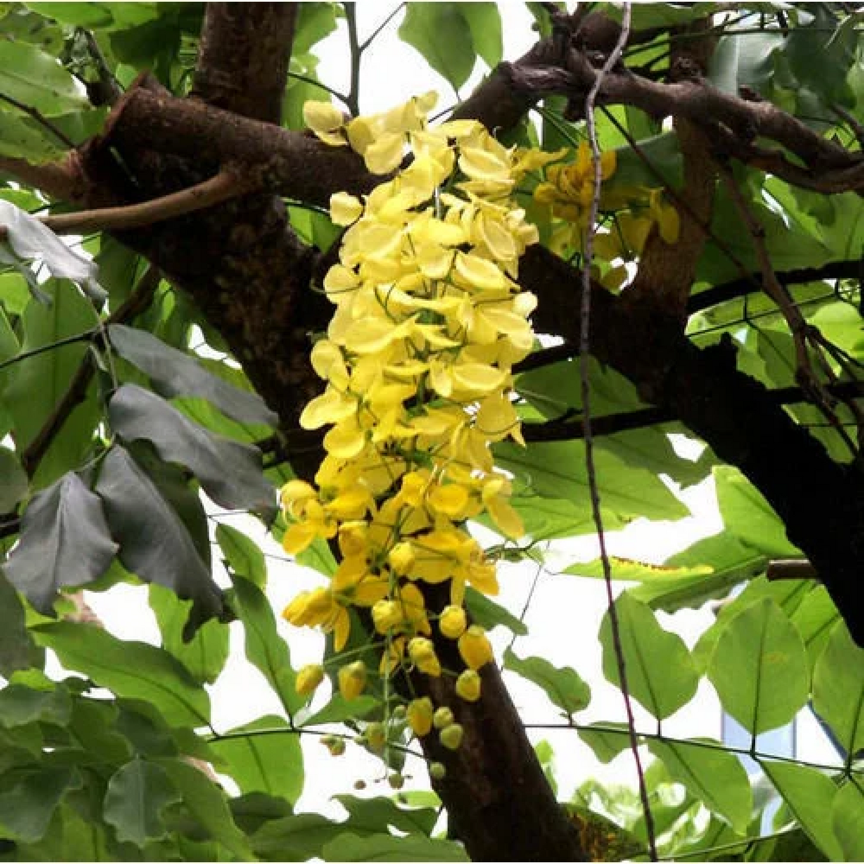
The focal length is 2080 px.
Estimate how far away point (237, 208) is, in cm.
131.5
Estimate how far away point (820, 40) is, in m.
1.238
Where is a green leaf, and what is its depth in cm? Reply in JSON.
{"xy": [573, 481], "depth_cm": 142.4}
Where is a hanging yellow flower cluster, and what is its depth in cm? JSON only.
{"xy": [417, 390], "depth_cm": 102.5}
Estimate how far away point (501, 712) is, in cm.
132.0
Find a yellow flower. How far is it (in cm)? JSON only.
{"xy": [574, 185], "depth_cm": 129.7}
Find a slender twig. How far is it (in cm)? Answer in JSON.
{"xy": [585, 414], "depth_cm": 101.1}
